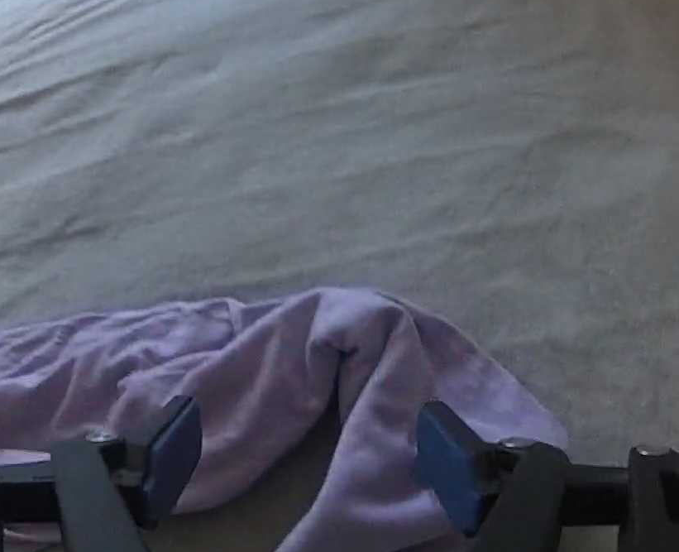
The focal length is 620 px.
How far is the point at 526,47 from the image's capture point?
34.1 centimetres

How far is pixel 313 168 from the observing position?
0.300 m

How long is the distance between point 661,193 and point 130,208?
0.260 m

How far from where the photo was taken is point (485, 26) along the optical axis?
36.1cm

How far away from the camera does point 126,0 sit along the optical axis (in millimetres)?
512

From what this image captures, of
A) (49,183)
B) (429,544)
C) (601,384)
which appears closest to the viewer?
(429,544)

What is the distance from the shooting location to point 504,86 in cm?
32.0

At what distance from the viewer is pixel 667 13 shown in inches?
13.32

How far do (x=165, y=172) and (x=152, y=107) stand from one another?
0.247 feet

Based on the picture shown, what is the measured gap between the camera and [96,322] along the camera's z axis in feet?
0.821

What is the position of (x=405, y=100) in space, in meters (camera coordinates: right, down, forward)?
(0.037, -0.095, 0.325)

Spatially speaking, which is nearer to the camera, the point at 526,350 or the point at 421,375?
the point at 421,375

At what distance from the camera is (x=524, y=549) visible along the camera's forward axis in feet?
0.212

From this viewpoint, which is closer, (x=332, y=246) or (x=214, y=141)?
(x=332, y=246)

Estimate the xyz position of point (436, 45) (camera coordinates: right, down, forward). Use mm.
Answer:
(60, -140, 356)

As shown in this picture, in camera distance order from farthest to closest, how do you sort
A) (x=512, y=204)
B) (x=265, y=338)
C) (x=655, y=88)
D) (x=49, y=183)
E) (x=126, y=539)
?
(x=49, y=183), (x=655, y=88), (x=512, y=204), (x=265, y=338), (x=126, y=539)

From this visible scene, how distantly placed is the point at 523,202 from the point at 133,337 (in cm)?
17.3

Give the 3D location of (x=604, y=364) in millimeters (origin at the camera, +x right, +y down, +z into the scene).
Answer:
(93, 31, 201)

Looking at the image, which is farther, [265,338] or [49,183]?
[49,183]

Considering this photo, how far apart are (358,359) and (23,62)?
18.37 inches

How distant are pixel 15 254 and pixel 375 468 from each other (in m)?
0.244

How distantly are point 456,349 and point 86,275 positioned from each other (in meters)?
0.190

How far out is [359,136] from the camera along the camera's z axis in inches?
12.23
